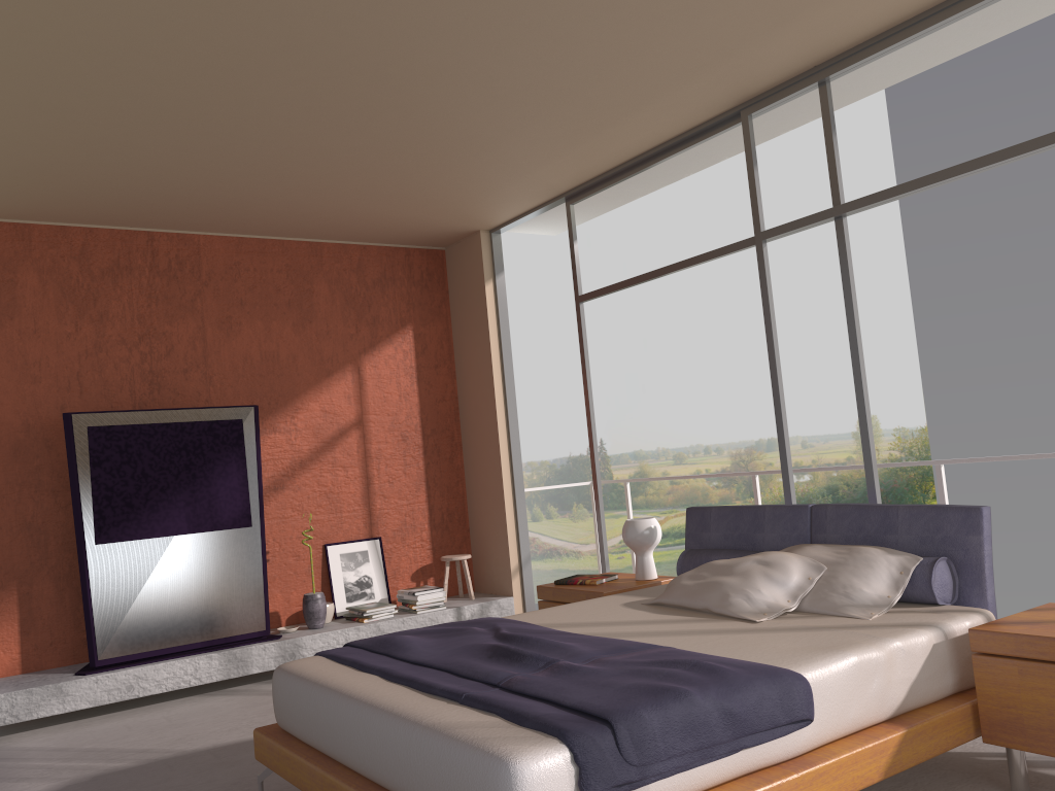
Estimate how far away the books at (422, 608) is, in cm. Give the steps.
Opposite edges: (397, 610), (447, 607)
True size ≈ 37.3 cm
Apparent size = sqrt((447 - 397)^2 + (610 - 607)^2) = 50 px
Focal length ≈ 910 px
Distance = focal length * true size / apparent size = 910 * 37.3 / 50 = 678.9 cm
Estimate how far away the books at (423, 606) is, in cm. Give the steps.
Opposite edges: (399, 609), (446, 606)
True size ≈ 34.7 cm
Apparent size = sqrt((446 - 399)^2 + (609 - 606)^2) = 47 px
Distance = focal length * true size / apparent size = 910 * 34.7 / 47 = 671.9 cm
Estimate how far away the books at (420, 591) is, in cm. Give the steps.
Opposite edges: (397, 592), (443, 588)
True size ≈ 34.6 cm
Apparent size = sqrt((443 - 397)^2 + (592 - 588)^2) = 46 px
Distance = focal length * true size / apparent size = 910 * 34.6 / 46 = 684.5 cm
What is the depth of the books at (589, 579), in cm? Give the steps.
Opposite edges: (554, 581), (617, 578)
True size ≈ 36.6 cm
Apparent size = sqrt((617 - 554)^2 + (581 - 578)^2) = 63 px
Distance = focal length * true size / apparent size = 910 * 36.6 / 63 = 528.7 cm
